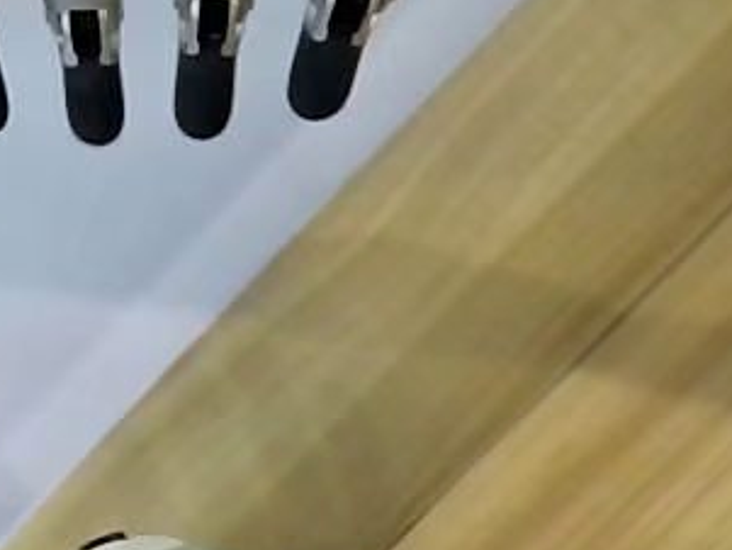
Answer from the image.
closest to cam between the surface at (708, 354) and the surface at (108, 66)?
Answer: The surface at (108, 66).
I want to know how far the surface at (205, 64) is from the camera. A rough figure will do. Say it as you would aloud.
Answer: Seventeen centimetres.
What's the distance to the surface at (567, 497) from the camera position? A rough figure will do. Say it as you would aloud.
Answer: Twenty-six centimetres.
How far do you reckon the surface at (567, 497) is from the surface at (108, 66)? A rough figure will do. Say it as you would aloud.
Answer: Nineteen centimetres.
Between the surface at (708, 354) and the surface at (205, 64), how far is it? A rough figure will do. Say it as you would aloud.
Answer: Eighteen centimetres.
